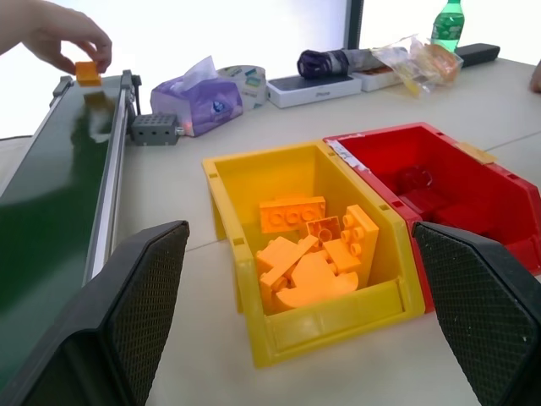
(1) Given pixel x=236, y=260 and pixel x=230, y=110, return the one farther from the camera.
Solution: pixel x=230, y=110
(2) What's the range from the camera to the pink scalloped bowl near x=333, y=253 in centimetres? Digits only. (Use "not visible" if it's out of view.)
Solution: not visible
